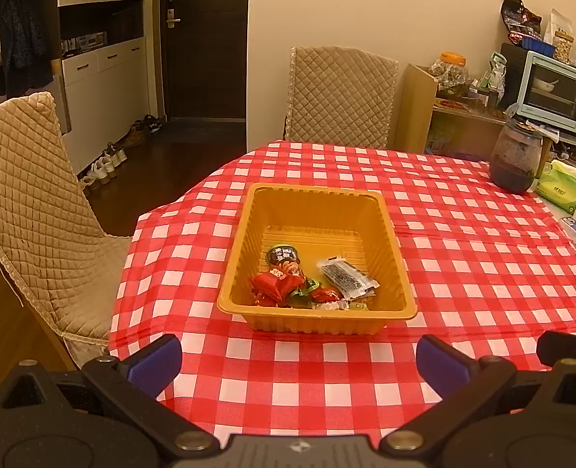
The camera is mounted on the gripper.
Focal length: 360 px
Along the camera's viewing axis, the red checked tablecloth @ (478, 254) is 56.1 cm out.
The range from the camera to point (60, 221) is 88.7 cm.
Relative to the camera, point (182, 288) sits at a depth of 47.4 cm.
